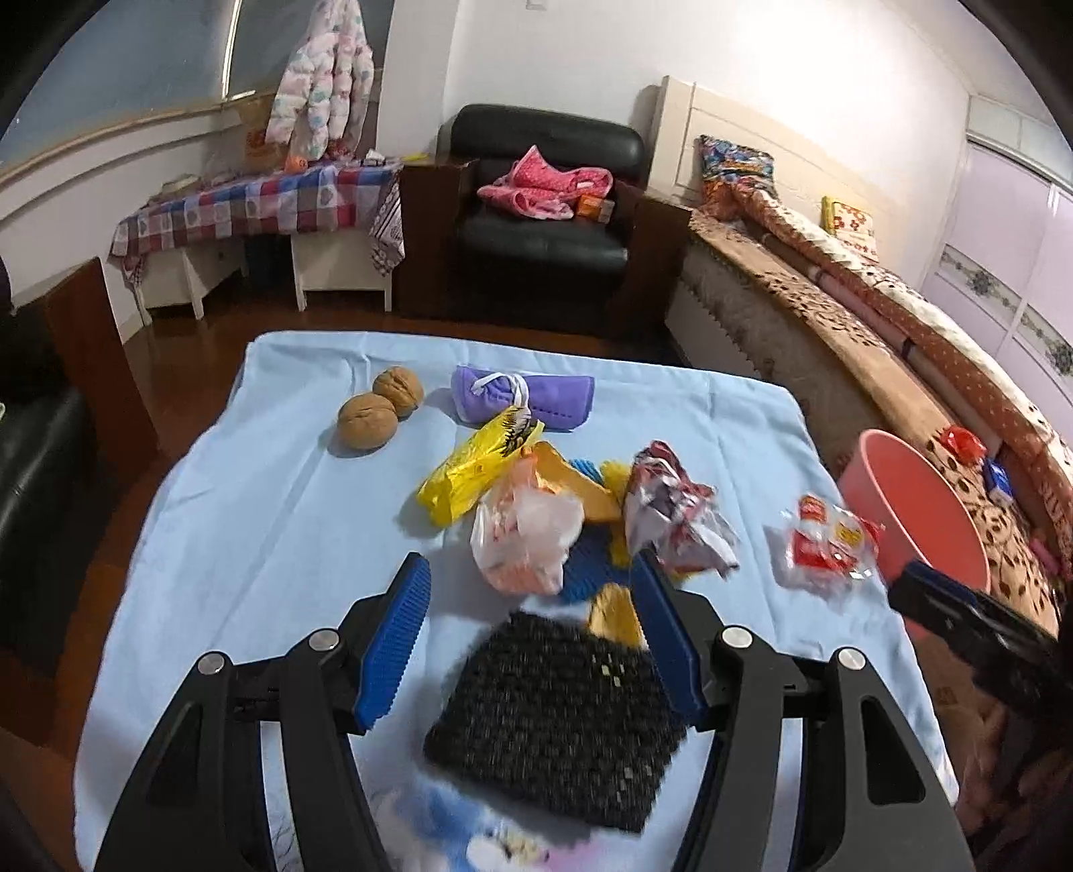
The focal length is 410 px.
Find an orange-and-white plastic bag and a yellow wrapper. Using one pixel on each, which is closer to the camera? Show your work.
Orange-and-white plastic bag: pixel (527, 525), depth ~ 16.8 cm
Yellow wrapper: pixel (475, 464), depth ~ 21.8 cm
Comparison: 16.8 < 21.8
Answer: orange-and-white plastic bag
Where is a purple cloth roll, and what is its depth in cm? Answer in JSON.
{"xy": [560, 401], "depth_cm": 28.3}
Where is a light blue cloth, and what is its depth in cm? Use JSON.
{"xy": [269, 528], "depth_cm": 19.8}
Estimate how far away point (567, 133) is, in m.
1.307
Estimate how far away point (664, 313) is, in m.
1.340
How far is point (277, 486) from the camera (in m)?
0.219
